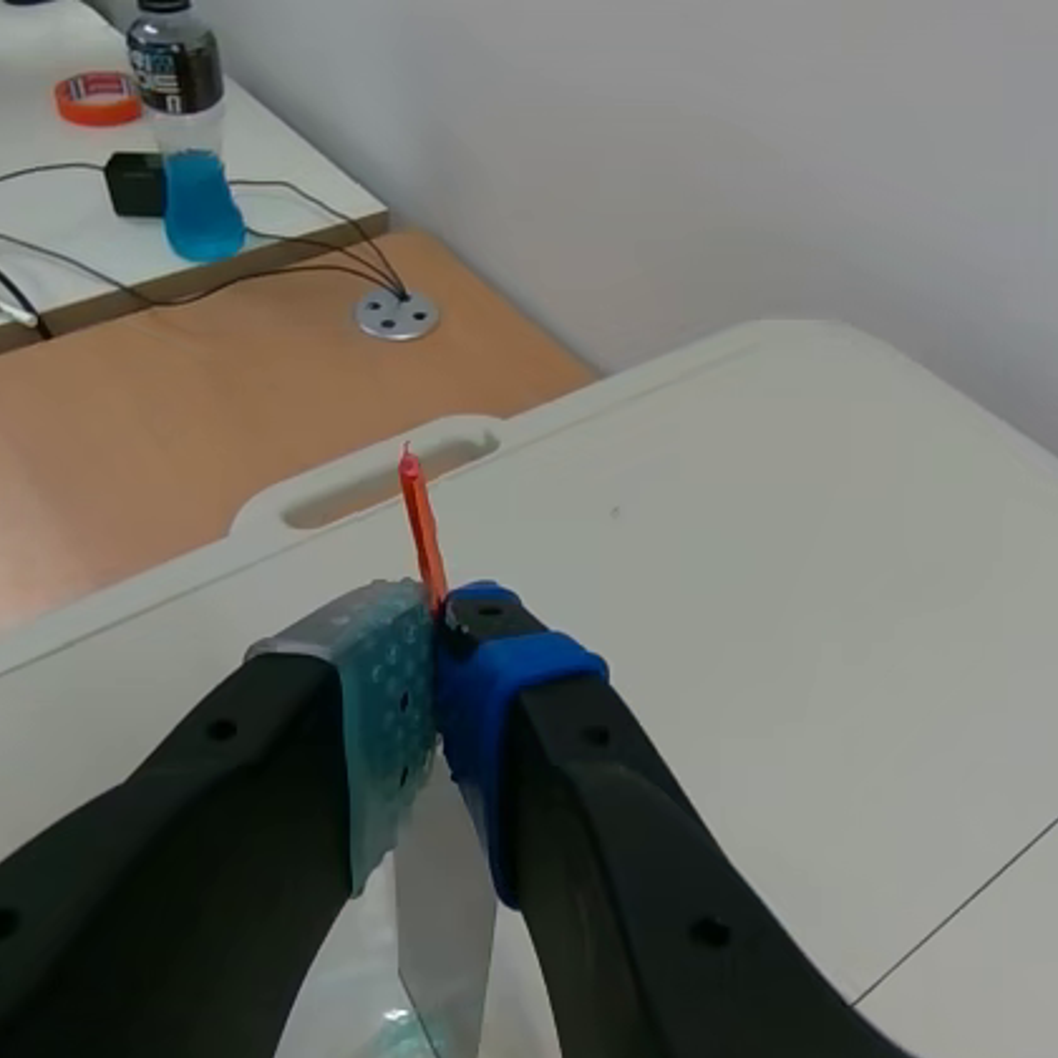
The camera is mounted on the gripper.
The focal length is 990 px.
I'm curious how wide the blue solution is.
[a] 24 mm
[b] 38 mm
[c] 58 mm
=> [c] 58 mm
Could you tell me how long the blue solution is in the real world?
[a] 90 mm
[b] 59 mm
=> [a] 90 mm
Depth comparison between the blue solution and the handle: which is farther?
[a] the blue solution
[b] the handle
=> [a] the blue solution
